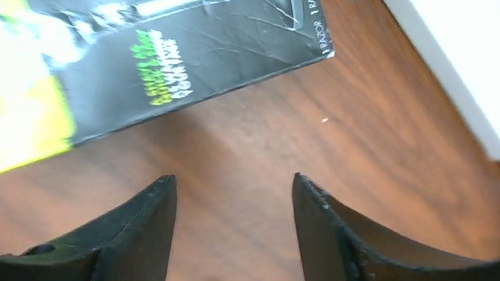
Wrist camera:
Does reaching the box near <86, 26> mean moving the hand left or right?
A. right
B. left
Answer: B
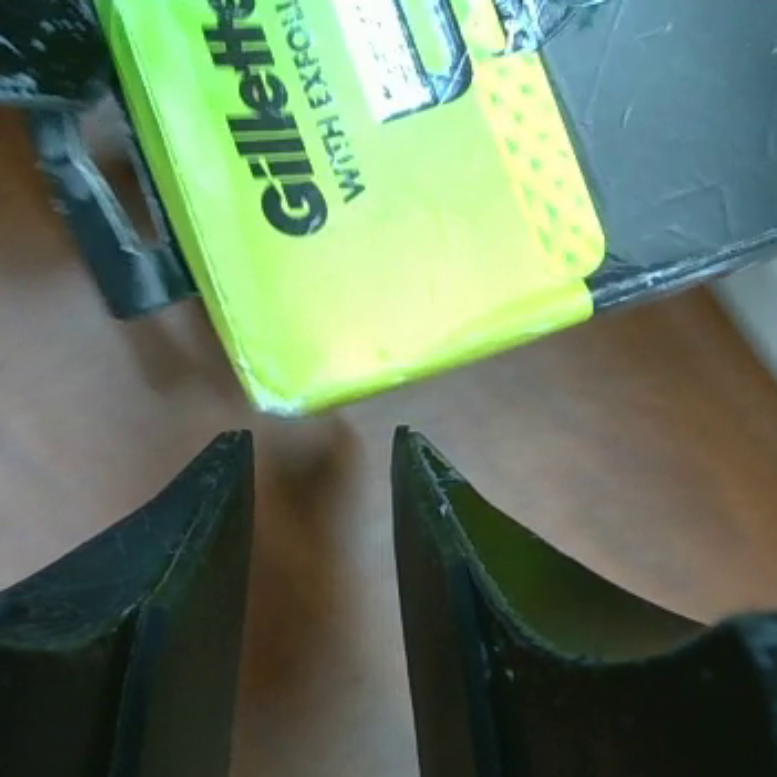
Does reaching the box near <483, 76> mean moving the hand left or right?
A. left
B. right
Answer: B
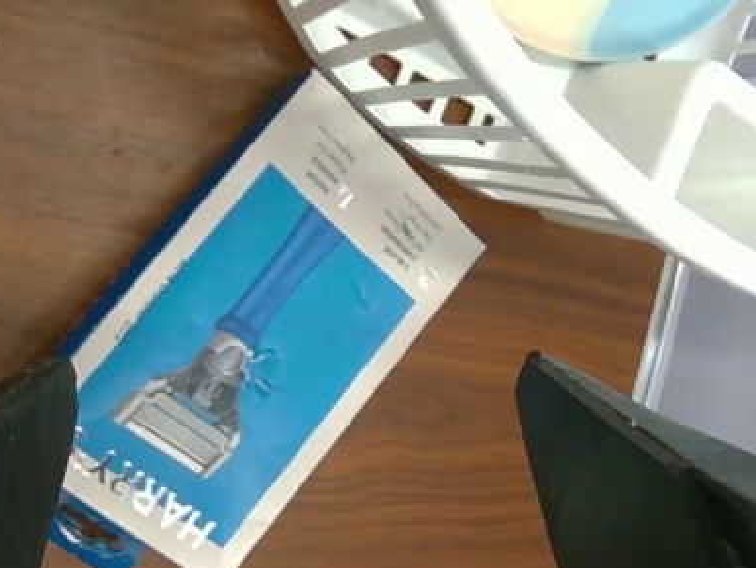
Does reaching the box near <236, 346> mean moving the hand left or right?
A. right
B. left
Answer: B
